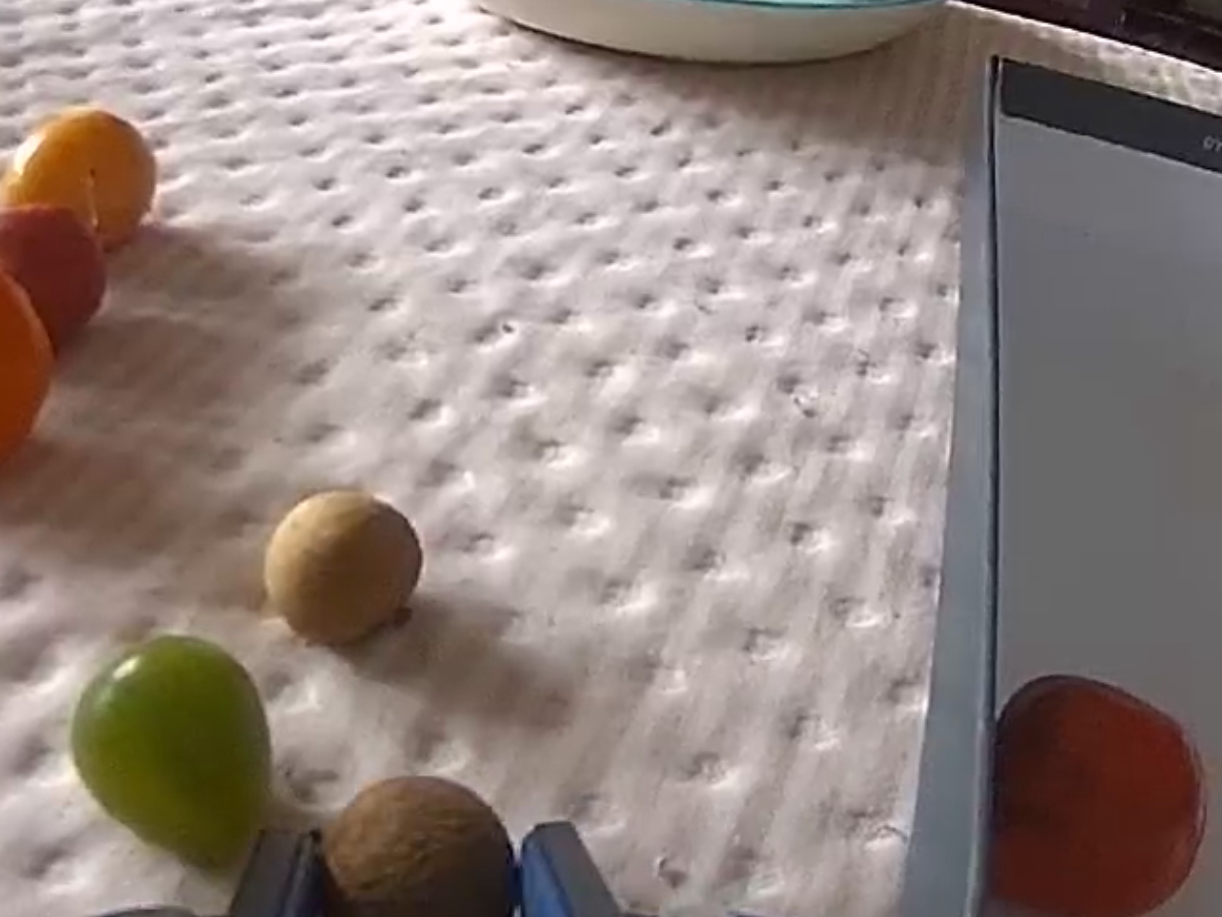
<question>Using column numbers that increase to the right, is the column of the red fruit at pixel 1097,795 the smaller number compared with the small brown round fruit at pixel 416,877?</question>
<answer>no</answer>
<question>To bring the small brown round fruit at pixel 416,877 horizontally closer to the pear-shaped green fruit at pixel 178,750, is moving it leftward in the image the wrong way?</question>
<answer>no</answer>
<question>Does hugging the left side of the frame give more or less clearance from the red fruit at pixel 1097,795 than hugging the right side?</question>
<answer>more</answer>
